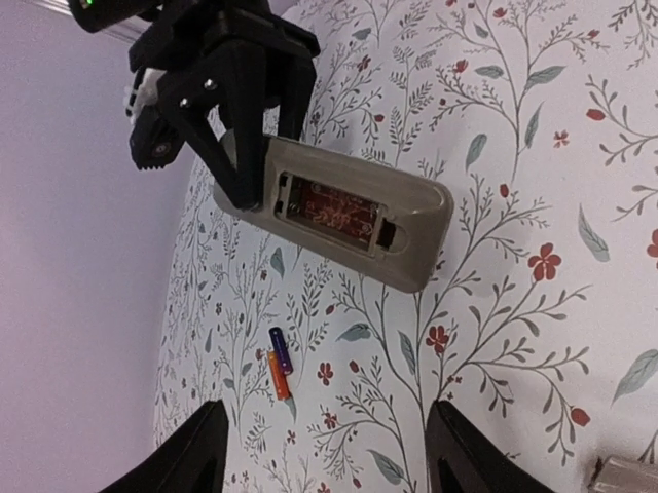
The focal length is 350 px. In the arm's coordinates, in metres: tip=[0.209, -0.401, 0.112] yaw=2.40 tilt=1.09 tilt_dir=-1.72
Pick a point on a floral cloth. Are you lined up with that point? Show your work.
Floral cloth: pixel (517, 103)
Where the gripper would land, going straight down: (476, 396)
Offset right in the picture ≈ 0.058 m
Offset up in the picture ≈ 0.160 m
Picture right, in the arm's axes = (cos(yaw), sin(yaw)) = (cos(2.40), sin(2.40)) = (-0.737, 0.675)
Picture up, in the arm's axes = (-sin(yaw), cos(yaw)) = (-0.675, -0.737)
Move = offset right × picture right + offset up × picture up = 0.058 × (-0.737, 0.675) + 0.160 × (-0.675, -0.737) = (-0.151, -0.079) m
Goal = tip + move = (0.209, -0.401) + (-0.151, -0.079) = (0.058, -0.480) m
Length of the move = √((-0.151)² + (-0.079)²) = 0.170 m
Lined up (within 0.02 m)? 0.170 ≥ 0.02, so no
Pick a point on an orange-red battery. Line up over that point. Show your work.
Orange-red battery: pixel (280, 382)
Where the gripper would land, going straight down: (476, 396)
Offset right in the picture ≈ -0.163 m
Offset up in the picture ≈ 0.009 m
Picture right, in the arm's axes = (cos(yaw), sin(yaw)) = (cos(2.40), sin(2.40)) = (-0.737, 0.675)
Picture up, in the arm's axes = (-sin(yaw), cos(yaw)) = (-0.675, -0.737)
Move = offset right × picture right + offset up × picture up = -0.163 × (-0.737, 0.675) + 0.009 × (-0.675, -0.737) = (0.114, -0.117) m
Goal = tip + move = (0.209, -0.401) + (0.114, -0.117) = (0.323, -0.518) m
Length of the move = √(0.114² + (-0.117)²) = 0.163 m
Already lined up (within 0.02 m)? 0.163 ≥ 0.02, so no
